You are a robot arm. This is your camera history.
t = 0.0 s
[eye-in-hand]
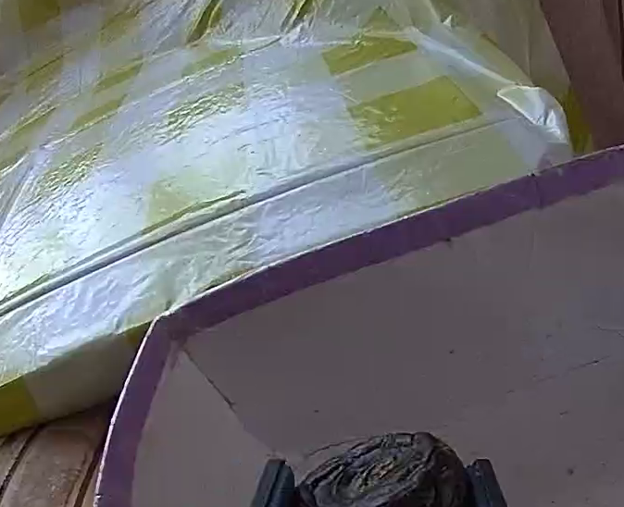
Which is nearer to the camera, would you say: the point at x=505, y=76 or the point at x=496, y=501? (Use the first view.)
the point at x=496, y=501
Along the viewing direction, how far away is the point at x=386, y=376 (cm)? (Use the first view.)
24.7 centimeters
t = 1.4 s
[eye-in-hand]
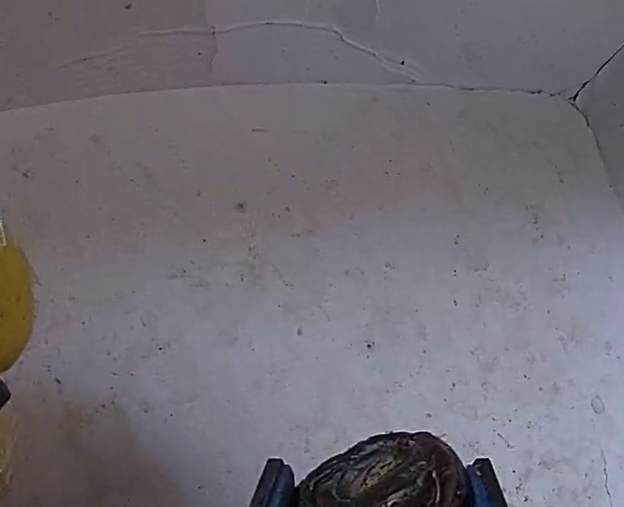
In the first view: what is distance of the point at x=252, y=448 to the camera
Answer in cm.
25.3 centimeters
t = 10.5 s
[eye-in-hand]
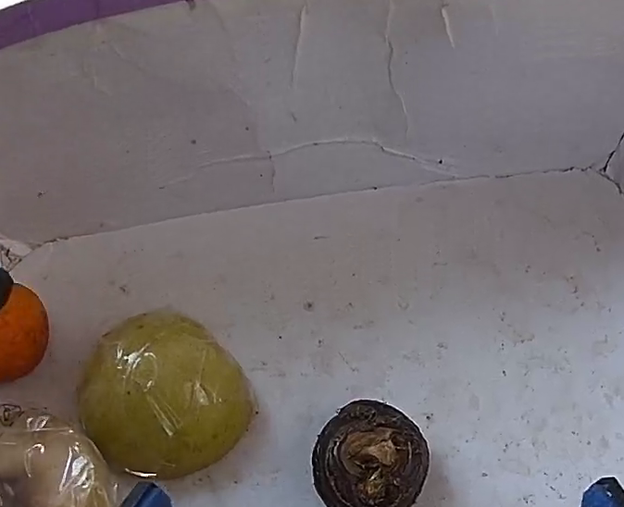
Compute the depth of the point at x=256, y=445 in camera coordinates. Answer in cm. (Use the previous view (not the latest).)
15.7 centimeters
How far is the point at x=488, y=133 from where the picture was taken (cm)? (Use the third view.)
22.9 centimeters
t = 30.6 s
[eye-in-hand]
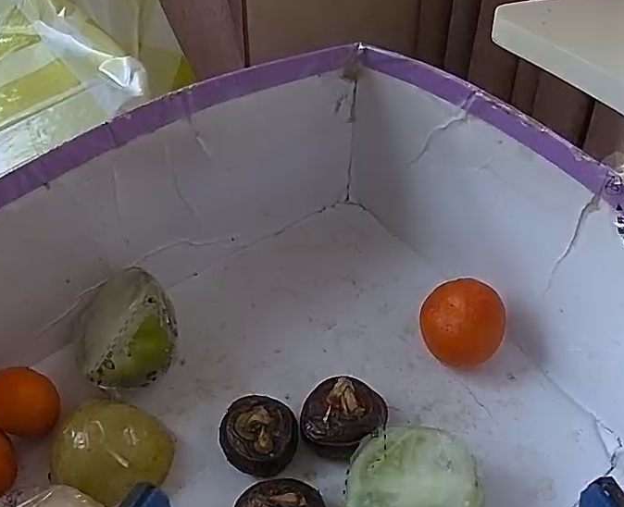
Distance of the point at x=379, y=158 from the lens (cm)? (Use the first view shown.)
25.0 centimeters
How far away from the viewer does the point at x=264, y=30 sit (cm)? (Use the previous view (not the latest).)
17.7 centimeters
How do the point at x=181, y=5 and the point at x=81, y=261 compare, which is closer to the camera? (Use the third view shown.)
the point at x=181, y=5
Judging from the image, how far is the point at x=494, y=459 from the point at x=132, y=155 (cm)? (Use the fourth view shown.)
23.3 centimeters
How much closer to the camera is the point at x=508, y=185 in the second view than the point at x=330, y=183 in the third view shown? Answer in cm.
3.3 centimeters
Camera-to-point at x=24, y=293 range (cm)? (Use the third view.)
20.0 centimeters
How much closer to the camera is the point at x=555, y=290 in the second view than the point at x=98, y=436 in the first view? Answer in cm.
3.5 centimeters
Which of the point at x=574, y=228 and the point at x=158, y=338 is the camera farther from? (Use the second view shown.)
the point at x=574, y=228
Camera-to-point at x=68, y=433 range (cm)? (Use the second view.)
15.0 centimeters
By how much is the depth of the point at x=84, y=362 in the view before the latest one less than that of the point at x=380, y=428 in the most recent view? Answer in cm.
4.3 centimeters
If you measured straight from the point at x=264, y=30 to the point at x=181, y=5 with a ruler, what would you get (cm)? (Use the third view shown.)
2.9 centimeters
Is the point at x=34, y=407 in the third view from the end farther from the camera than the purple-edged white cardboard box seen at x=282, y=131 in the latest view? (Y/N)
N
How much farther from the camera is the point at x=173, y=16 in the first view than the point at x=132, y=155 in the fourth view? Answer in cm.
31.5 centimeters
